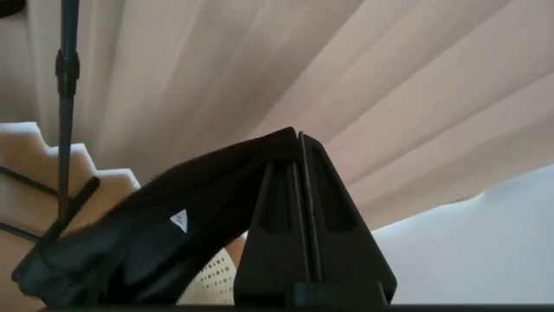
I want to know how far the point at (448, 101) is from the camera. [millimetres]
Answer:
roughly 568 millimetres
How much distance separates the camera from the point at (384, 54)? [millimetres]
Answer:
roughly 536 millimetres
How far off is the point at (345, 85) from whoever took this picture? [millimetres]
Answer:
roughly 610 millimetres
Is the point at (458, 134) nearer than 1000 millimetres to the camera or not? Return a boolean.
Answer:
true
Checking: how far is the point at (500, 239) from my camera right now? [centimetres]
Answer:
roughly 62.6 centimetres
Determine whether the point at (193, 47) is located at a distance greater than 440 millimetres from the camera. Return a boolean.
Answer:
true
